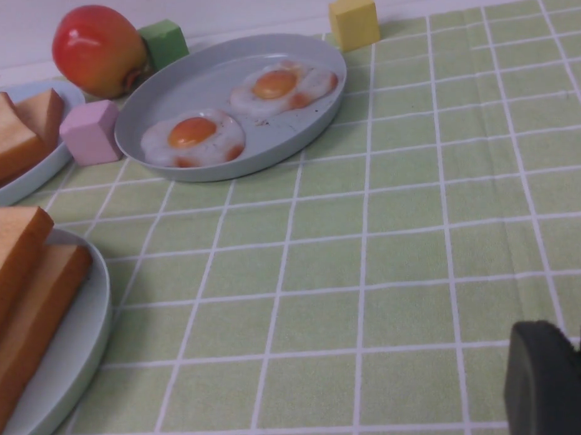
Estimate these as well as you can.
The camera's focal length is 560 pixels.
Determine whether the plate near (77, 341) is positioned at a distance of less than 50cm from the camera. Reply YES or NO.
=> YES
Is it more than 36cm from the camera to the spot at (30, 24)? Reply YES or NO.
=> YES
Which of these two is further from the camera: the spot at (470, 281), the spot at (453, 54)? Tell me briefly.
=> The spot at (453, 54) is more distant.
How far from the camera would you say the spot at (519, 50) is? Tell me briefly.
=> Roughly 43.1cm from the viewpoint.
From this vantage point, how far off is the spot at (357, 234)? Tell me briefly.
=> The camera is 33.3cm from the spot at (357, 234).
